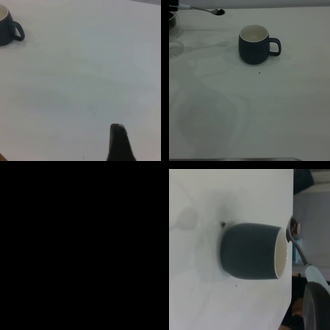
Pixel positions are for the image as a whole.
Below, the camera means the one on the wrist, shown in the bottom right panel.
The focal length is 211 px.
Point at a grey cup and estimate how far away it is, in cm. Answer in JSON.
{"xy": [249, 250], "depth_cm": 31.4}
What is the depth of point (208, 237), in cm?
31.0
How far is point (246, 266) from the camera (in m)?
0.32
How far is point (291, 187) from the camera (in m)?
0.84
